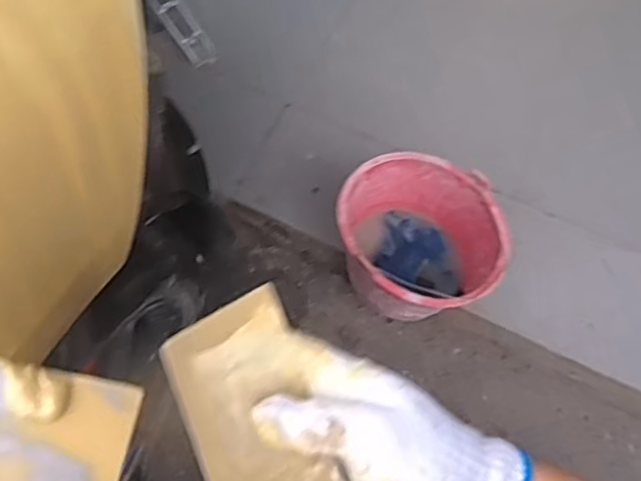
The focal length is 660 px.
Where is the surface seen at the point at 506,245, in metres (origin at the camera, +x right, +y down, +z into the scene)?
(0.328, 0.004, 1.229)

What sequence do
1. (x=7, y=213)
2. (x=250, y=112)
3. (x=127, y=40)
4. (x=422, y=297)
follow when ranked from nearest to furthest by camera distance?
(x=7, y=213), (x=127, y=40), (x=422, y=297), (x=250, y=112)

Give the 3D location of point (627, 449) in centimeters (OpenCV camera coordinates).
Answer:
(55.2, 37.2, 131.6)

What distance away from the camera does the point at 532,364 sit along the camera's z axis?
1.38 meters

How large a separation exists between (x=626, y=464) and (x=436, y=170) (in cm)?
62.3

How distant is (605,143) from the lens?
1.59m

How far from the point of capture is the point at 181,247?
95.0 cm

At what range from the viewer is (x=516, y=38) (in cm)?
168.0

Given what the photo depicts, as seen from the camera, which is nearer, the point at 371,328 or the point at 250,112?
the point at 371,328

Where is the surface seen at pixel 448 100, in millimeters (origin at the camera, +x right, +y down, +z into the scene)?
(324, -363, 1693)

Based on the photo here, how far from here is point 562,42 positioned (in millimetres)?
1752

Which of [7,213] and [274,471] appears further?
[7,213]

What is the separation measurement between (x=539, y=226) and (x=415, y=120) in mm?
410

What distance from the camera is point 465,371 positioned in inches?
53.77

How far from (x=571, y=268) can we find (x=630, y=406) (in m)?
0.29

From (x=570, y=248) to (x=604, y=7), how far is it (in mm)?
707

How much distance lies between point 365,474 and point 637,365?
126.3cm

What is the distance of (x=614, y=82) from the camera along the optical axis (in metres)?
1.62

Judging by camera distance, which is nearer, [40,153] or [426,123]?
[40,153]

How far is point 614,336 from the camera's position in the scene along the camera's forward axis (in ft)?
4.82

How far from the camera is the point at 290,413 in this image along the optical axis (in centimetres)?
36.5

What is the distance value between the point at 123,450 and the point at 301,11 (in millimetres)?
1683

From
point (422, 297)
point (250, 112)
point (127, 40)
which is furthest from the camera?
point (250, 112)
